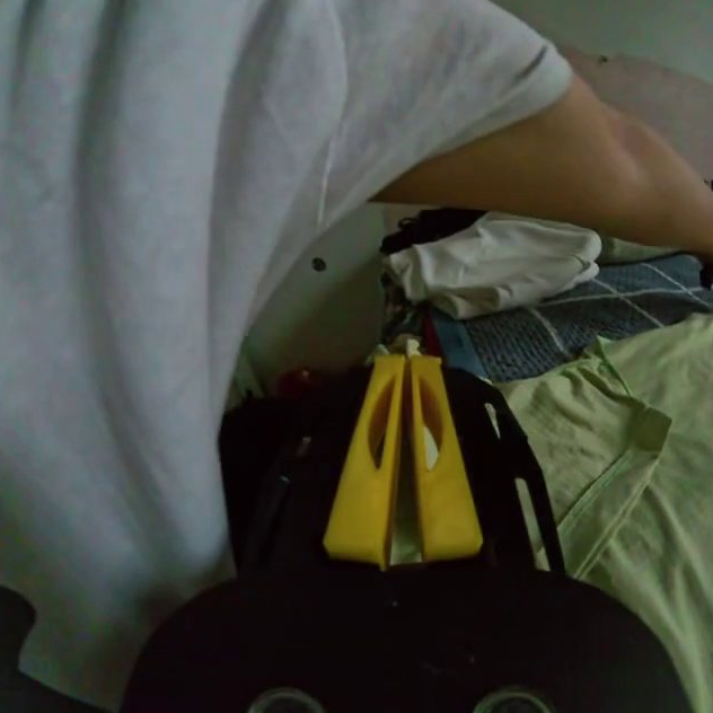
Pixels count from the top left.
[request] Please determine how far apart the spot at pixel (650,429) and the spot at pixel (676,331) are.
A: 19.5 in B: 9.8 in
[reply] B
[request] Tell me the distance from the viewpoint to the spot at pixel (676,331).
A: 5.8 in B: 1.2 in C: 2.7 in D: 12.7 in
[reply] D
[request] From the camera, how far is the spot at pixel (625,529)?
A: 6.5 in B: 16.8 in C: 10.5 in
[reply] A
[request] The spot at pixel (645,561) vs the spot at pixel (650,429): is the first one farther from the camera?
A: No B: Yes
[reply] A
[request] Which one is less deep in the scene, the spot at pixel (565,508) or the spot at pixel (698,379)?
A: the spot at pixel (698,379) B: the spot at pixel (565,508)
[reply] B
